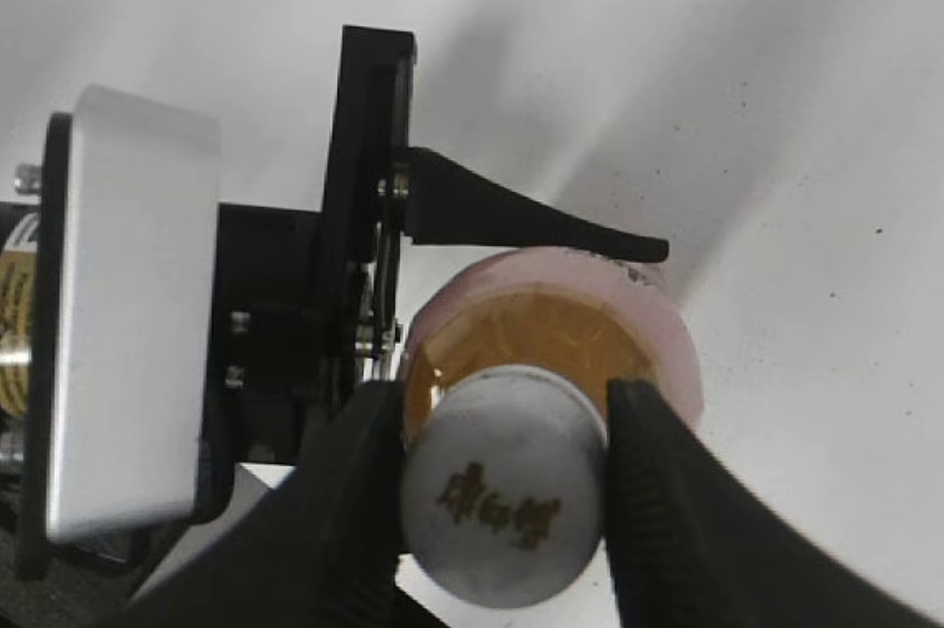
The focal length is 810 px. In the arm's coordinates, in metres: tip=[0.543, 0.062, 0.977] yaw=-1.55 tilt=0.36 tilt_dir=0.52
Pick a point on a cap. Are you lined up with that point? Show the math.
Cap: at (500, 508)
Going straight down, the gripper lands at: (508, 442)
Gap right in the image ~ 0.000 m
Gap up in the image ~ -0.006 m
Image right, in the arm's axes = (cos(yaw), sin(yaw)) = (cos(-1.55), sin(-1.55)) = (0.021, -1.000)
Image up, in the arm's axes = (-sin(yaw), cos(yaw)) = (1.000, 0.021)
Move = gap right * image right + gap up * image up = 0.000 * (0.021, -1.000) + (-0.006) * (1.000, 0.021) = (-0.006, 0.000) m
Goal = tip + move = (0.543, 0.062) + (-0.006, 0.000) = (0.537, 0.062) m
Distance to move = sqrt((-0.006)**2 + 0.000**2) = 0.006 m
Lined up (within 0.02 m)? 0.006 < 0.02, so yes
